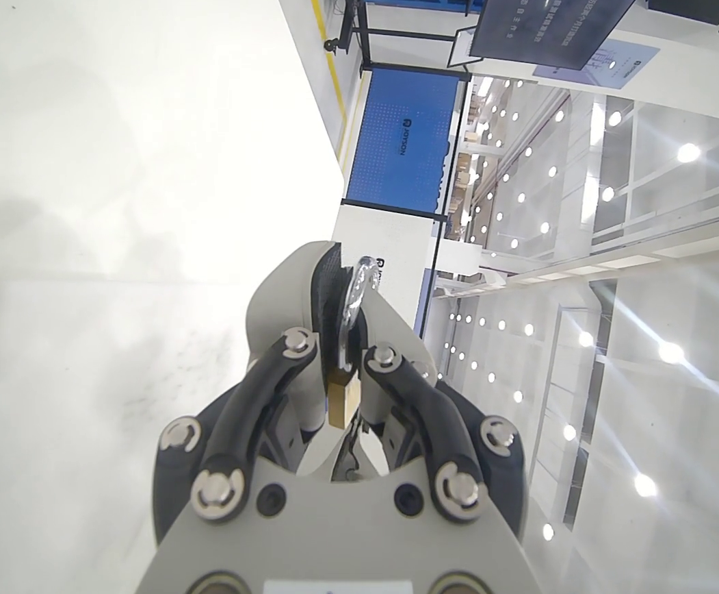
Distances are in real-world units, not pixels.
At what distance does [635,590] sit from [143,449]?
6806 mm

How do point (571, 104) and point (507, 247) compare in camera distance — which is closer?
point (571, 104)

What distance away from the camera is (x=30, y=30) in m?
0.106

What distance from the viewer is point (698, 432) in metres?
3.997

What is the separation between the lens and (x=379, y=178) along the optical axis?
10.810 ft

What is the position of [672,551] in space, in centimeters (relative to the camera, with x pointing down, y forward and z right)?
(325.4, 400.8, 398.8)

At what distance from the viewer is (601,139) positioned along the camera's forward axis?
16.833 ft

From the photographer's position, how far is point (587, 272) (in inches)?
214.33

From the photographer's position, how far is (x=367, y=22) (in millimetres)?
2757

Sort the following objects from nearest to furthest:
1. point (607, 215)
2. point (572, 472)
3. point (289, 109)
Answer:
point (289, 109) < point (607, 215) < point (572, 472)

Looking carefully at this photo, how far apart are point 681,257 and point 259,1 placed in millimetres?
6146

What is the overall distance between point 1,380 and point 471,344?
796.8 centimetres

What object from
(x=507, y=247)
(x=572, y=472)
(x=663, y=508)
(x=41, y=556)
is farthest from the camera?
(x=507, y=247)

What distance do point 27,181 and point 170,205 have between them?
3.57 inches

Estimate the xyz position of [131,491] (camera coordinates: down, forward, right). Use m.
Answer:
(0.151, 0.246, -0.176)

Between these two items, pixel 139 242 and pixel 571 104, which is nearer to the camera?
pixel 139 242

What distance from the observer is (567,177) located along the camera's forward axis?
5.543 m

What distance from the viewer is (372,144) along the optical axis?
10.809ft

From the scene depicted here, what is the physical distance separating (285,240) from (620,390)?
6322 millimetres

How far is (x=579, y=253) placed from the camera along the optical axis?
5.342 metres

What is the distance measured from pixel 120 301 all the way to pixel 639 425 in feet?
21.014

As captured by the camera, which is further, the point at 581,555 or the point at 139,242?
the point at 581,555

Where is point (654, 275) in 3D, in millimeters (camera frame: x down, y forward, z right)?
(-306, 4672, 4287)
